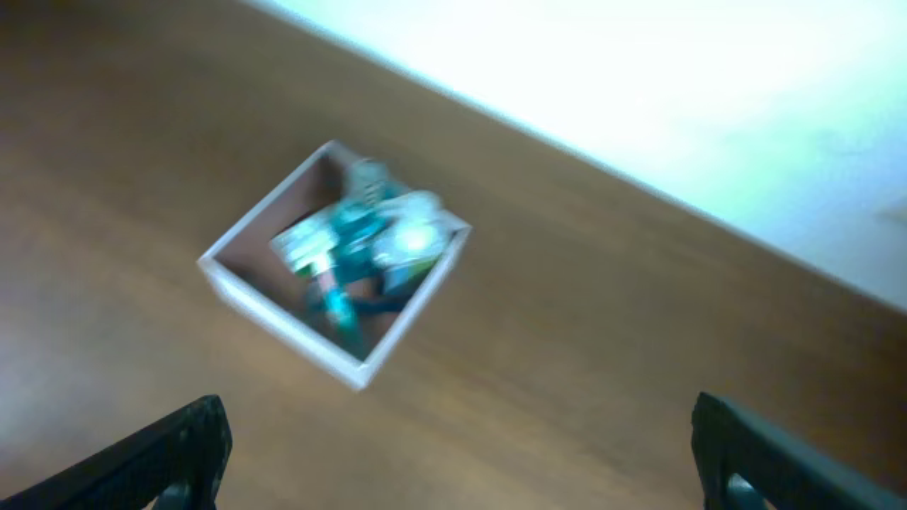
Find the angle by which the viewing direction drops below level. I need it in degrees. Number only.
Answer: 59
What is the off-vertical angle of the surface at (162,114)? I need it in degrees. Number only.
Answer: 90
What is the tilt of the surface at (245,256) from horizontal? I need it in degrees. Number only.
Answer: 88
